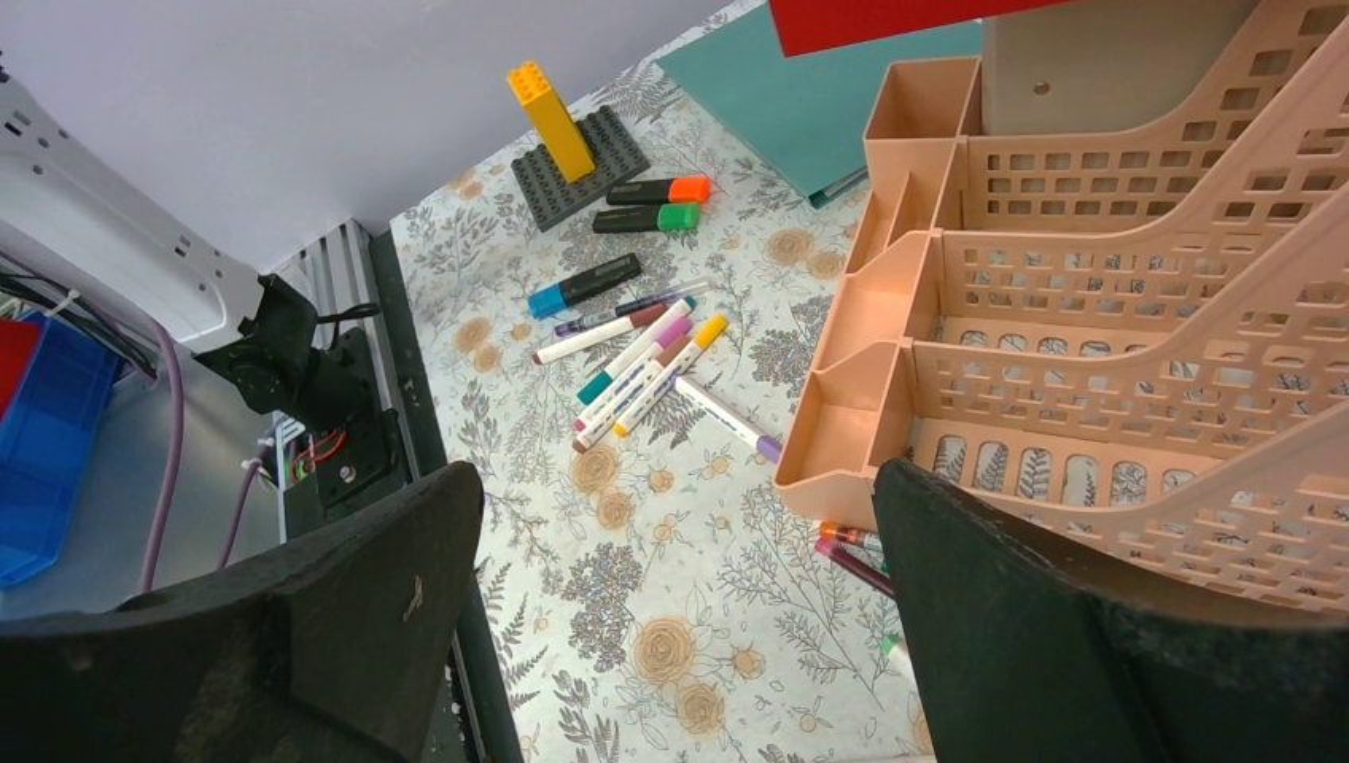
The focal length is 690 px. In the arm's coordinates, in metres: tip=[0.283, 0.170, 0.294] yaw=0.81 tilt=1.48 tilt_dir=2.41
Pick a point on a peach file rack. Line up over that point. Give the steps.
Peach file rack: pixel (1177, 398)
Spot straight below the gripper: (866, 703)
Error right in the picture ≈ 0.179 m
Error up in the picture ≈ 0.118 m
Picture right, in the arm's axes = (cos(yaw), sin(yaw)) = (cos(0.81), sin(0.81)) = (0.689, 0.724)
Picture up, in the arm's axes = (-sin(yaw), cos(yaw)) = (-0.724, 0.689)
Move = error right · picture right + error up · picture up = 0.179 · (0.689, 0.724) + 0.118 · (-0.724, 0.689) = (0.038, 0.211) m
New position = tip + move = (0.283, 0.170) + (0.038, 0.211) = (0.321, 0.381) m
Distance to move = √(0.038² + 0.211²) = 0.214 m
Lined up already (within 0.02 m)? 0.214 ≥ 0.02, so no
